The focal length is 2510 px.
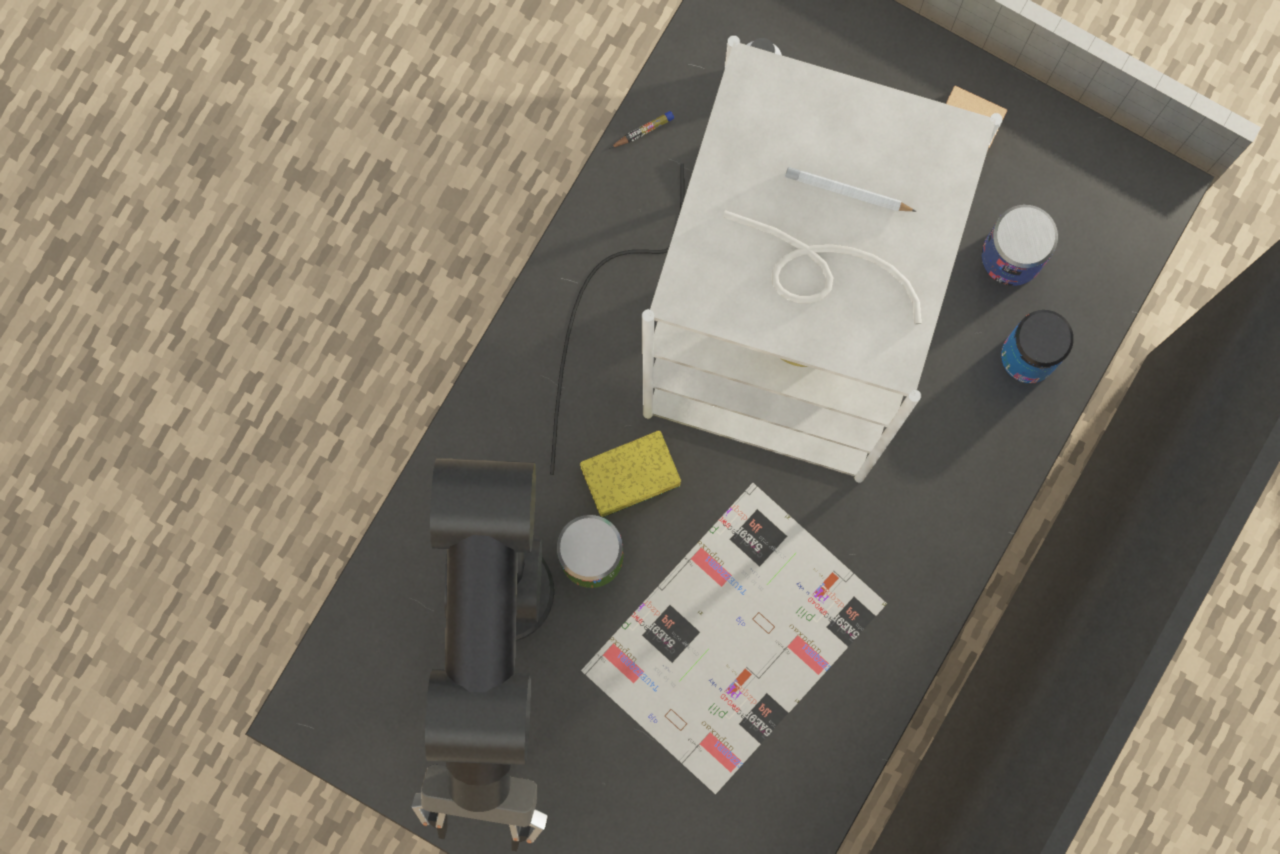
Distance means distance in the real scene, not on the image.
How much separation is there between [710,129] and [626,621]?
2.461 feet

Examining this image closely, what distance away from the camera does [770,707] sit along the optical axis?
290.1cm

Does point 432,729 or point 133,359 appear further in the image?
point 133,359

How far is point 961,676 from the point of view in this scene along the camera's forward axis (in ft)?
12.634

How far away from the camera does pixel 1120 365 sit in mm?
3920

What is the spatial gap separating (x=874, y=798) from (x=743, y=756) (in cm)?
98.0

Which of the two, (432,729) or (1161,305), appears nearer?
(432,729)

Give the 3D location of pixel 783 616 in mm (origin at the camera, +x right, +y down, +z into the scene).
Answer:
(167, 220, 2916)

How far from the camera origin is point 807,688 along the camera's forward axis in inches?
114.33

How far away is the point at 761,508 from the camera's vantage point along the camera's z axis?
2934 millimetres

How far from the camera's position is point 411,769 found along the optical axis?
2892 mm

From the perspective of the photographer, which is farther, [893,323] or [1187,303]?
[1187,303]

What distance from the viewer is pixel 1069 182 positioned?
299.0cm

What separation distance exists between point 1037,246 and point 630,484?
54.1 cm

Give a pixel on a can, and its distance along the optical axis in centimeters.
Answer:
(1037, 346), 283.8 centimeters

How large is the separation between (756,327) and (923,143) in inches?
9.35

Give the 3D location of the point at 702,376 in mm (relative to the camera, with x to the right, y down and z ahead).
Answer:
(68, -55, 2740)

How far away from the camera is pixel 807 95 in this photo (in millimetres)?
2374
